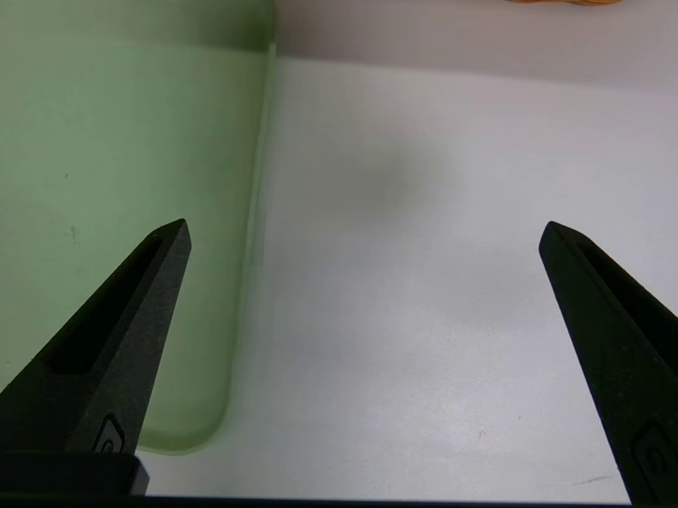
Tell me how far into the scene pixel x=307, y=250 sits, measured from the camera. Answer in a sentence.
Its depth is about 25.3 centimeters.
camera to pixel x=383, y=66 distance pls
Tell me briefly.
About 24.9 centimeters from the camera.
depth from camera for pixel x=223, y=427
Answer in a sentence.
The depth is 25.9 centimeters.
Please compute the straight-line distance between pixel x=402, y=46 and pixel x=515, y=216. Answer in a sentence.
I get 11.0 centimeters.
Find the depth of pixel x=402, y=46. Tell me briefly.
24.8 centimeters.
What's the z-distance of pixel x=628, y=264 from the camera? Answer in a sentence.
It's roughly 24.3 centimeters from the lens.
